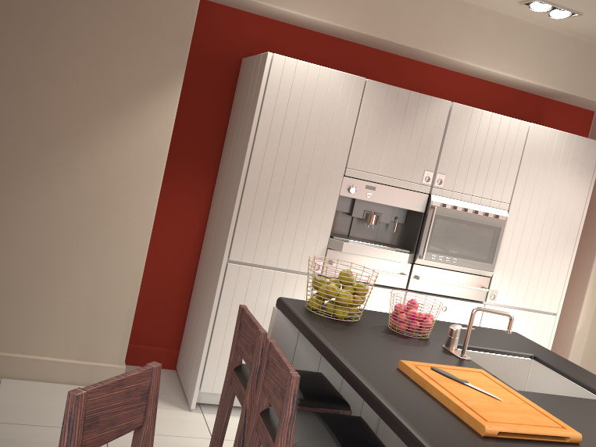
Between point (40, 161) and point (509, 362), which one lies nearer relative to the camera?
point (509, 362)

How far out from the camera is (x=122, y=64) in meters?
4.17

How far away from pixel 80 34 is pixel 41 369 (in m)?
2.05

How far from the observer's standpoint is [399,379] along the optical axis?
248cm

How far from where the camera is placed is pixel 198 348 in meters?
4.44

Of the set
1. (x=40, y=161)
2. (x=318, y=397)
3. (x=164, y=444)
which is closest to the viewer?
(x=318, y=397)

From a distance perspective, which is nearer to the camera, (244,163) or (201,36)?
(244,163)

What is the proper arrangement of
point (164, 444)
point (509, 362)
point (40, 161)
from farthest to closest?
point (40, 161) → point (164, 444) → point (509, 362)

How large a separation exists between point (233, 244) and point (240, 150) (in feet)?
1.93

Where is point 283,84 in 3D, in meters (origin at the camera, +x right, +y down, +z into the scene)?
(-0.09, -0.84, 4.17)

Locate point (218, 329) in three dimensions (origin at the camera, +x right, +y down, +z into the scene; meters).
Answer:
(-0.49, 0.66, 4.31)

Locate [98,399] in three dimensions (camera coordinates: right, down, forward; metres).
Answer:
(-0.53, 0.47, 1.86)

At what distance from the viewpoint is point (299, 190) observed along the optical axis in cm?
432

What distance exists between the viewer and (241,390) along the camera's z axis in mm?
2897

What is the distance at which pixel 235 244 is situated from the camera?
425 cm

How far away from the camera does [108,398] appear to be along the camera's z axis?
75.1 inches

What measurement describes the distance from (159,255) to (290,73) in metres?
1.62

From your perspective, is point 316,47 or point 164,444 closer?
point 164,444

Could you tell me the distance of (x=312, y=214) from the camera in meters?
4.37

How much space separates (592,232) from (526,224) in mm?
1012

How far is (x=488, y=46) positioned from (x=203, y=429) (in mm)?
3208

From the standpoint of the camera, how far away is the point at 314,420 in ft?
8.54

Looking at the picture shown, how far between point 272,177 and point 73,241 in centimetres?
128
